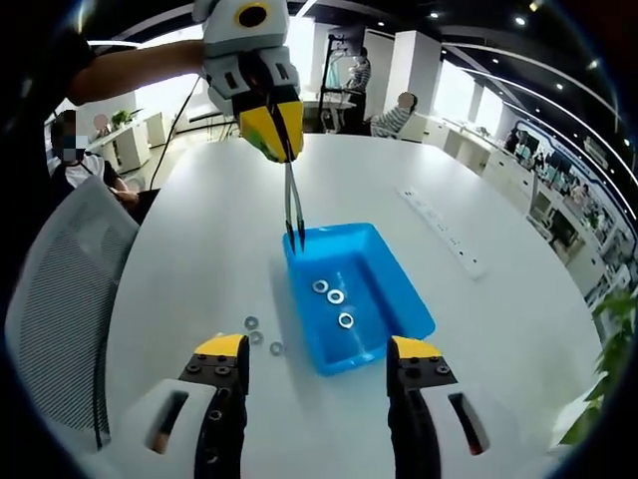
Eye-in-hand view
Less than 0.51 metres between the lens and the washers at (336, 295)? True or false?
true
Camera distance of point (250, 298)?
The depth is 0.239 metres.
